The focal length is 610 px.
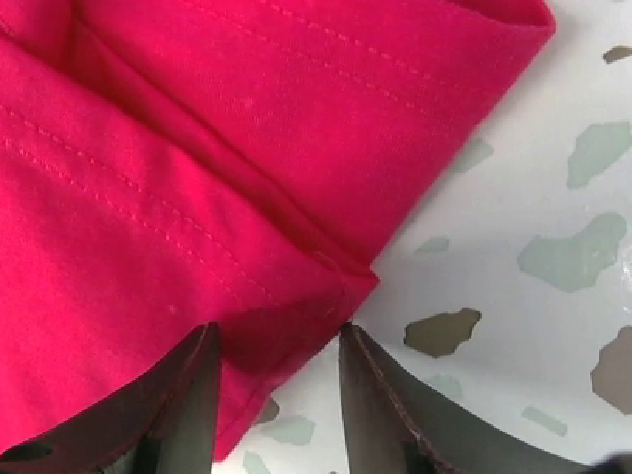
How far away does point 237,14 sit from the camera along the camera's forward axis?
0.129m

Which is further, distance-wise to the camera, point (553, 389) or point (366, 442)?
point (553, 389)

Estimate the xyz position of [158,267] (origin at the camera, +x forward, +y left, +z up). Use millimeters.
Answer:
(143, 37, -7)

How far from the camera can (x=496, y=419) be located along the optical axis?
149mm

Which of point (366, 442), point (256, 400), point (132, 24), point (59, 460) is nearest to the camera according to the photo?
point (59, 460)

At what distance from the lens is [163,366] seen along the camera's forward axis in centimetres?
11.0

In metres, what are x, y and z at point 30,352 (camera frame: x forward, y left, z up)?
(0.151, 0.073, -0.030)

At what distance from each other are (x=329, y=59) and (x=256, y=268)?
48 millimetres

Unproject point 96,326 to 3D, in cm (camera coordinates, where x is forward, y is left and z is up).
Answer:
(14.6, 5.4, -2.2)

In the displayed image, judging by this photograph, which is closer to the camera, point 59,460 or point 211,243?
point 59,460

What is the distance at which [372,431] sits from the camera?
0.103m

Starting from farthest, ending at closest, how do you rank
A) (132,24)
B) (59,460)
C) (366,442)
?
(132,24)
(366,442)
(59,460)

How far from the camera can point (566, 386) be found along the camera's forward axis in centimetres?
14.1

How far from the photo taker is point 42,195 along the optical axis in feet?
0.447

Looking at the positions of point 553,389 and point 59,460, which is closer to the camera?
point 59,460

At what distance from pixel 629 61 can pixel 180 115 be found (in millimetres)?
91

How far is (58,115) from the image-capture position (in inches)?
5.17

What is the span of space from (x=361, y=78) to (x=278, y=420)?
3.87 inches

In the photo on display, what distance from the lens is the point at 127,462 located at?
0.218ft

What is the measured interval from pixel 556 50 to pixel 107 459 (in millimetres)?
109

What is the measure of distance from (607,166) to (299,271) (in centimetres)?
6.7

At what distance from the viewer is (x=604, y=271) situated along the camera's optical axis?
131 millimetres

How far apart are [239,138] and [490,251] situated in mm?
61
